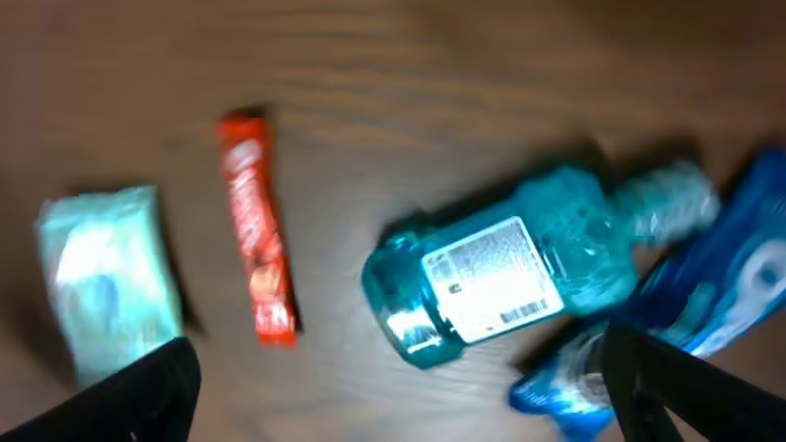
Prompt: Suppose a gust pushed the blue cookie packet near (725, 276) leftward in the camera's view. Would that bring it nearer to the red stick packet near (258, 227) side to side?
Response: yes

Prompt: From the camera's angle, does the blue cookie packet near (725, 276) head right if it's pushed at the teal mouthwash bottle near (504, 276)?
Response: no

Prompt: If an outpainting tool extended the scene outward past the teal mouthwash bottle near (504, 276), away from the red stick packet near (258, 227), which border would grow, right or left?
Response: right

